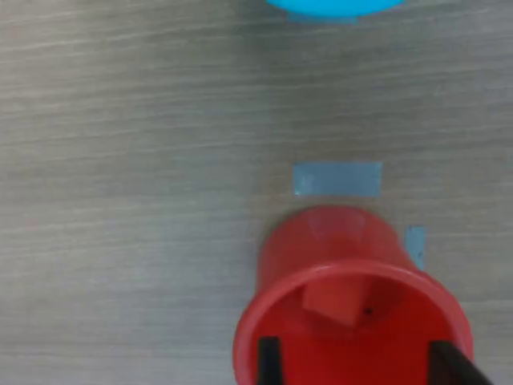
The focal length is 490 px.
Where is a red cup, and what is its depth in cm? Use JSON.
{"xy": [355, 314], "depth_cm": 26.7}
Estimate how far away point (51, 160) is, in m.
0.25
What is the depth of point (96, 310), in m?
0.28
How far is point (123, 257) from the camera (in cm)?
27.0
